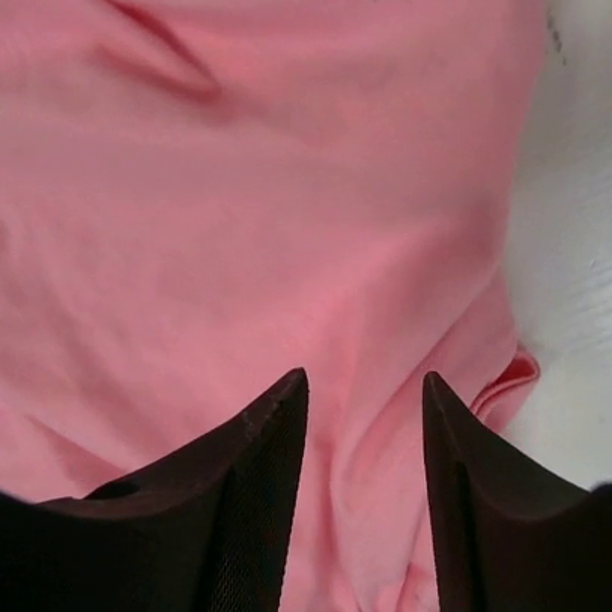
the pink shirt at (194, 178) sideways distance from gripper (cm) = left: 6
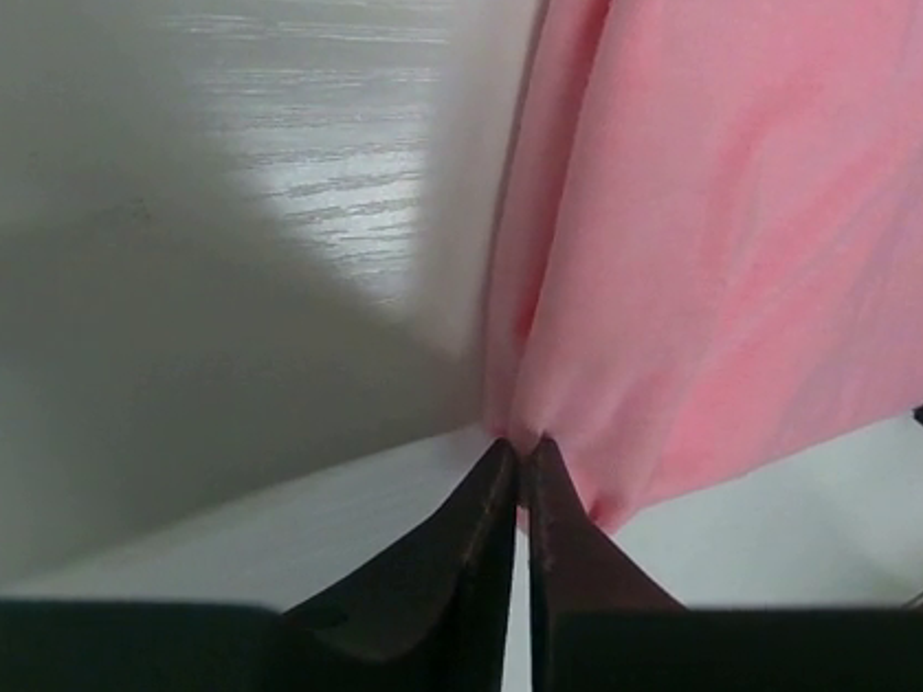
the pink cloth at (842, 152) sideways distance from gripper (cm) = right: 6
